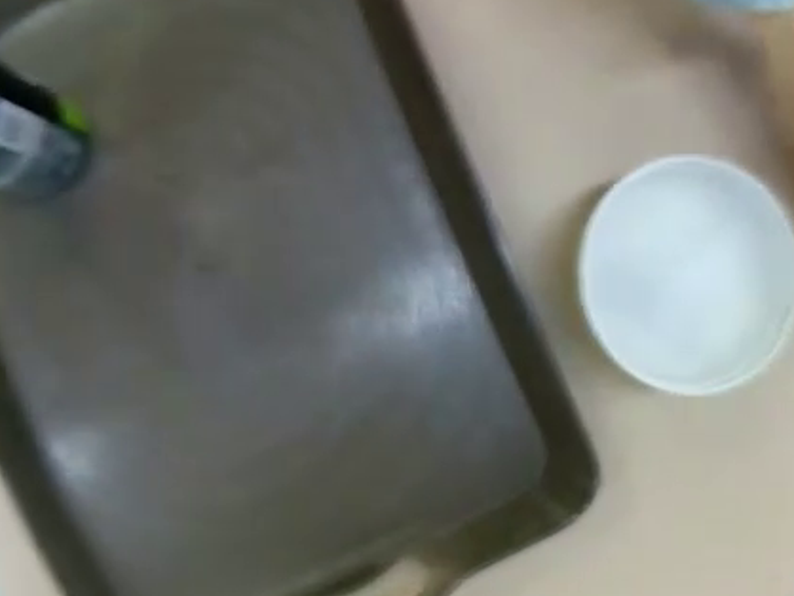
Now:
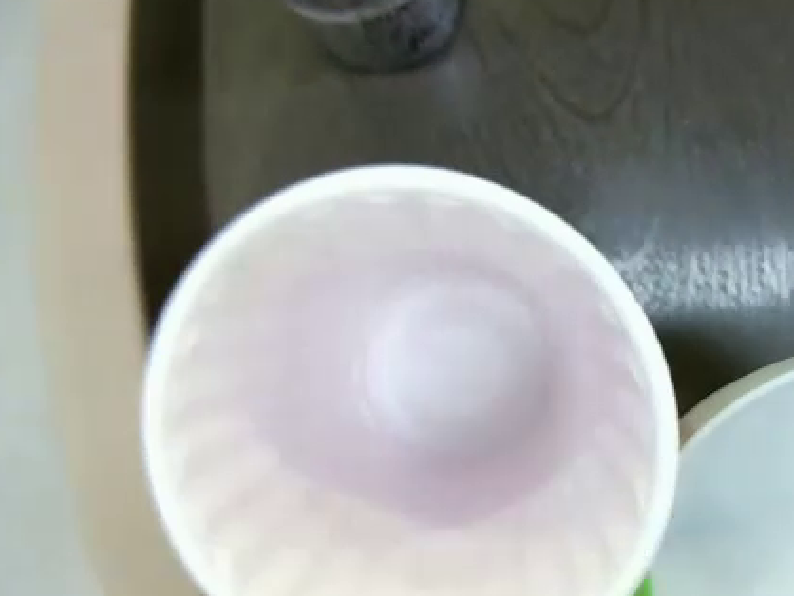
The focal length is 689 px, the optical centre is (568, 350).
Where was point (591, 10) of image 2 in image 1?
[136, 95]
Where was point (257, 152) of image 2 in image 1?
out of view
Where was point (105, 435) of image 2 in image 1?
out of view
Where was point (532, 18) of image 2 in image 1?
[102, 116]
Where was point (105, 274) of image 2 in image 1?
out of view
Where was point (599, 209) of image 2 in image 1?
[169, 225]
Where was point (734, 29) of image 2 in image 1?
[232, 66]
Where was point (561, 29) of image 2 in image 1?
[120, 116]
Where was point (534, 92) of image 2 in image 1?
[113, 164]
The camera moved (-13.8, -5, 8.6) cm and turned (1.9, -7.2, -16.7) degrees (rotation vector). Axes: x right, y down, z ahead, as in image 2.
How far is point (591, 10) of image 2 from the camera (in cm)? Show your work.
Same point in image 1: (136, 95)
Lens distortion: too large to triangulate
Depth ~ 21.1 cm
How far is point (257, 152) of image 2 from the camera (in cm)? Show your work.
Same point in image 1: out of view, so can't triangulate
Depth ~ 19.9 cm
